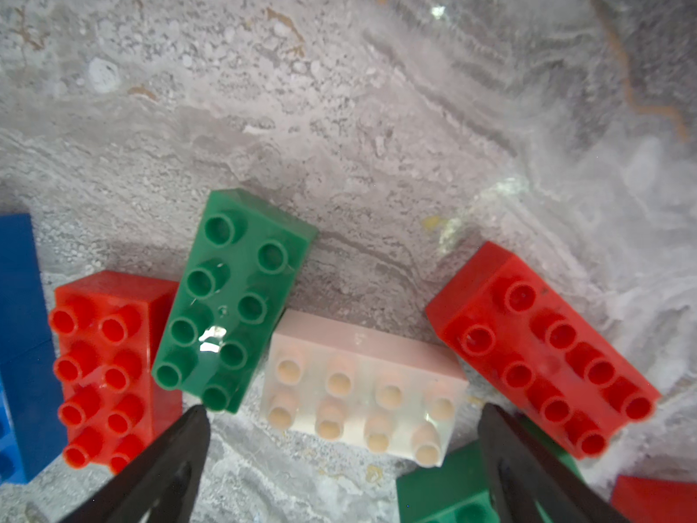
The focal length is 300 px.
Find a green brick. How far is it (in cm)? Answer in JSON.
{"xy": [234, 297], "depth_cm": 9.1}
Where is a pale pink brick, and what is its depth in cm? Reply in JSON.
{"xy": [363, 384], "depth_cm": 9.5}
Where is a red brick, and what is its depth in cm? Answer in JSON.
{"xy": [110, 359], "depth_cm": 9.9}
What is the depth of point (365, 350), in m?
0.096
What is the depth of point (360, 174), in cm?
10.0
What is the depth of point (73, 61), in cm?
9.8
